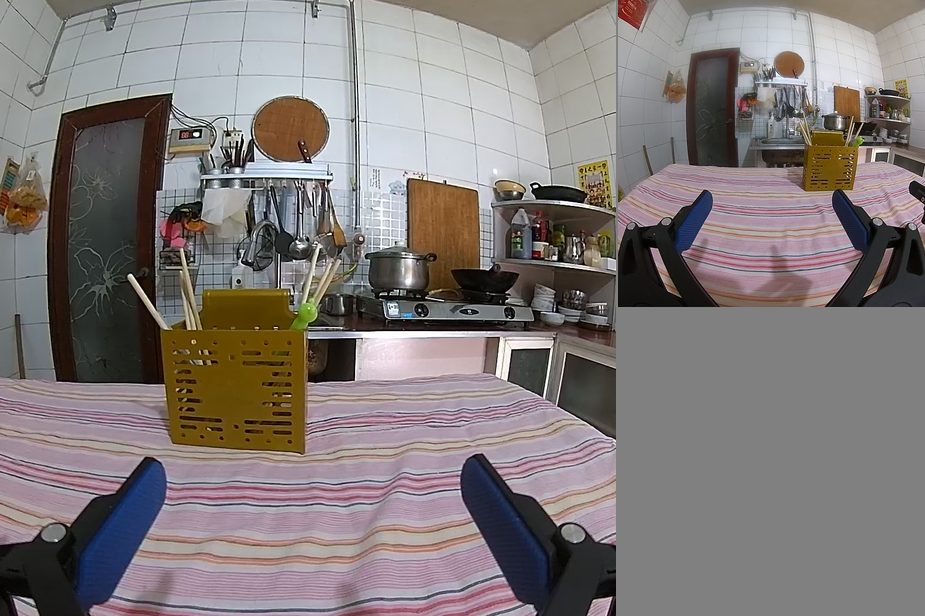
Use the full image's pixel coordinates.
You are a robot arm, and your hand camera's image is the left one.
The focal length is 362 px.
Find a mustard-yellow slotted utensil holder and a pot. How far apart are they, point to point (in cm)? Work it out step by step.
Mustard-yellow slotted utensil holder: pixel (237, 391), depth ~ 36.0 cm
Pot: pixel (398, 269), depth ~ 131.0 cm
Difference in the image plane ~ 53.3 cm
Depth difference = 131.0 - 36.0 = 95.0 cm
Total distance = sqrt(difference in the image plane**2 + depth difference**2) = sqrt(53.3**2 + 95.0**2) = 108.9 cm
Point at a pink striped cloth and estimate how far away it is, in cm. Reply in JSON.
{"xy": [398, 494], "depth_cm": 27.7}
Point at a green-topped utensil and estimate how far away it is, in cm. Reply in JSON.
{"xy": [306, 314], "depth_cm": 34.1}
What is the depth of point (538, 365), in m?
1.312
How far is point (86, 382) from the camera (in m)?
1.640
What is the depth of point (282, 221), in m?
1.514
